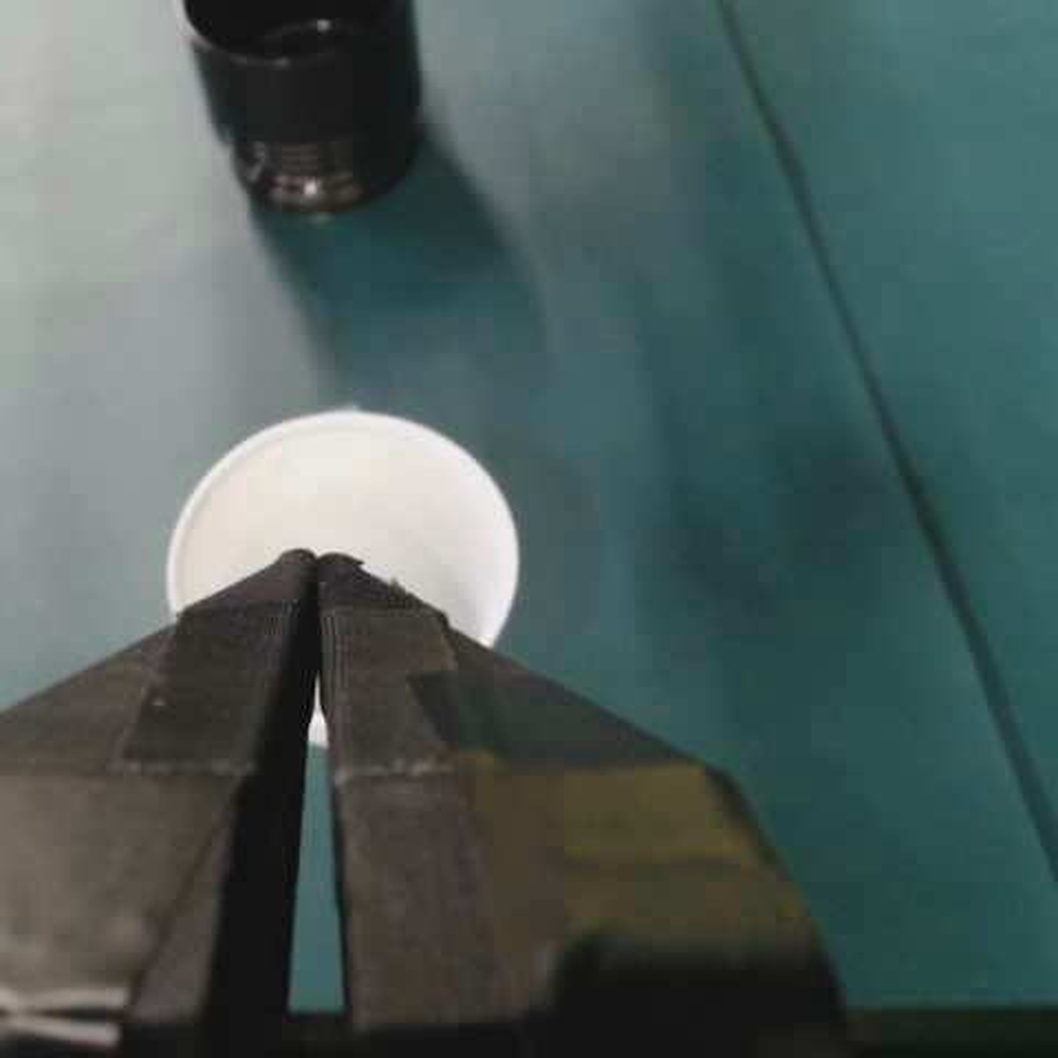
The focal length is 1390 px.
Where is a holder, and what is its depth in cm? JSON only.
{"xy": [305, 91], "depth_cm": 39.6}
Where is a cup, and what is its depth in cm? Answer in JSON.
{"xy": [353, 488], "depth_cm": 33.6}
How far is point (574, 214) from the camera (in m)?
0.440
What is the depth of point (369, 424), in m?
0.319
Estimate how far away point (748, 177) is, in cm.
43.9
